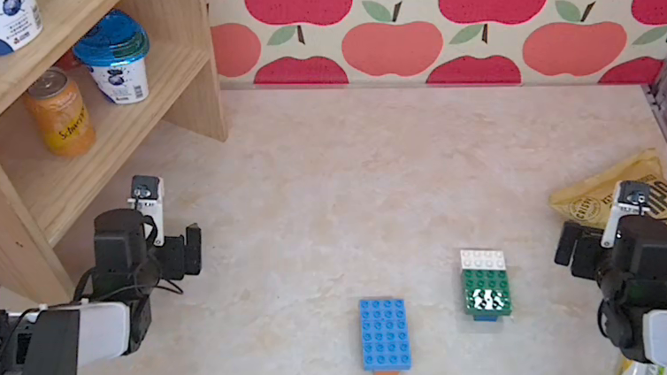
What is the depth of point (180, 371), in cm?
90.6
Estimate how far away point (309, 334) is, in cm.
93.3
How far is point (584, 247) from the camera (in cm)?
87.0
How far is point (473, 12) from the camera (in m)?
1.158
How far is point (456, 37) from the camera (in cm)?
119.5
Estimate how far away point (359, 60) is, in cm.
123.5
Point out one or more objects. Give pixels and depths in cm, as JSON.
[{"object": "small blue lid cup", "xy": [115, 48], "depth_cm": 84.7}, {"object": "orange drink can", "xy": [62, 116], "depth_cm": 79.8}, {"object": "wooden shelf unit", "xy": [60, 49], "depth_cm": 68.4}]
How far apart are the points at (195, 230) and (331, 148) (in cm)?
35.1
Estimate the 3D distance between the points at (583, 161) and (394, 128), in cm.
33.4
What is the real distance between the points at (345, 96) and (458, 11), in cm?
25.9
